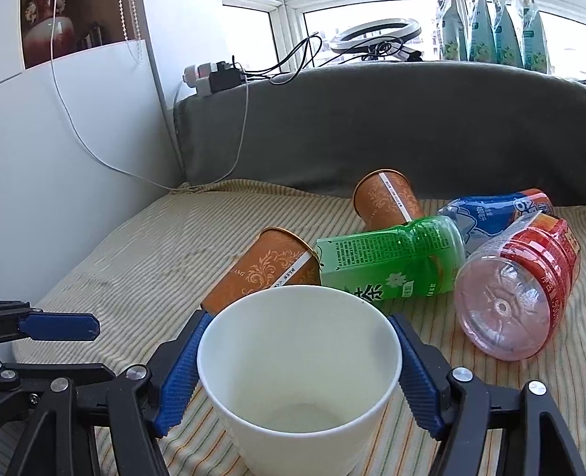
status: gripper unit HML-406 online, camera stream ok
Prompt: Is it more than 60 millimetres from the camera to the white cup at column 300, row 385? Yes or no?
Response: Yes.

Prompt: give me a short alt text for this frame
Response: A robot gripper around a white cup, with colorful drink cans lying on a striped surface behind it.

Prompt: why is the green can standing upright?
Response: It isn't upright, the green can is lying on its side.

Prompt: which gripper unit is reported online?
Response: HML-406

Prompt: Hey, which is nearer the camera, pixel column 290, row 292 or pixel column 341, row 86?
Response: Pixel column 290, row 292.

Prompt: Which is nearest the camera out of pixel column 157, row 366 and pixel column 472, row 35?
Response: pixel column 157, row 366

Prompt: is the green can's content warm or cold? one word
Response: Unknown

